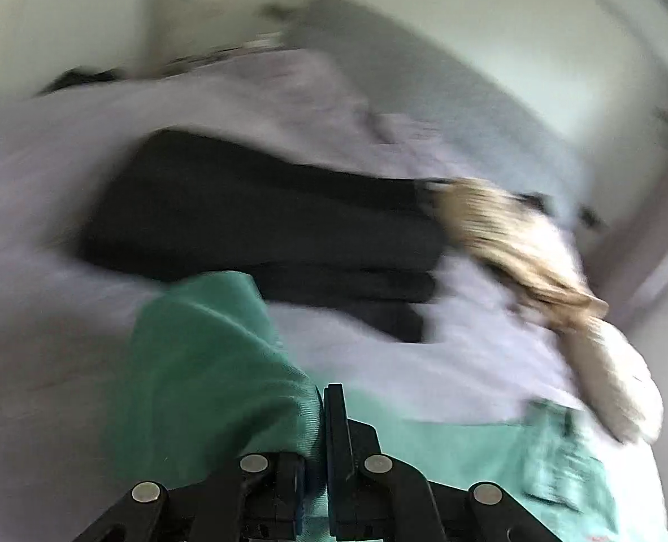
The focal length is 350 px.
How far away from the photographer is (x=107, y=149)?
0.347 m

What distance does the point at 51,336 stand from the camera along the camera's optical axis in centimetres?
17.5

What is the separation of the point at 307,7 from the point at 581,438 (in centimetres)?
176.4

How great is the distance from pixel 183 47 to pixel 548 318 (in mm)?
1889

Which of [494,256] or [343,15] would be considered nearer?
[494,256]

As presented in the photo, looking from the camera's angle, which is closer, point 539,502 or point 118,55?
point 539,502

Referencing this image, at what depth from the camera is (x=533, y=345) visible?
605 mm

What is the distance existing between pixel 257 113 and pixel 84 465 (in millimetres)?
762

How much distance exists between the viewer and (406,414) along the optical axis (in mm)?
285

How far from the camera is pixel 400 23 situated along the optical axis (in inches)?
48.03

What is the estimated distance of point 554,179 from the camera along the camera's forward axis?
149.1 cm

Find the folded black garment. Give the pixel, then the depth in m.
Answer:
[270, 223], 0.333 m

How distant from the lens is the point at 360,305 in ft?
1.192

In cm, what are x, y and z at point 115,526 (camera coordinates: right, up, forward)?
(-4.1, -4.8, 4.3)

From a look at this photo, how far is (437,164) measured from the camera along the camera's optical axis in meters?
1.145

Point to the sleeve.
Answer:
[208,370]

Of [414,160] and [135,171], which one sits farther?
[414,160]

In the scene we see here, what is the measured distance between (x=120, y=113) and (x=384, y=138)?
82.5 cm

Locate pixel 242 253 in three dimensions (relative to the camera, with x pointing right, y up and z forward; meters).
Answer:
(-0.080, 0.016, 0.300)
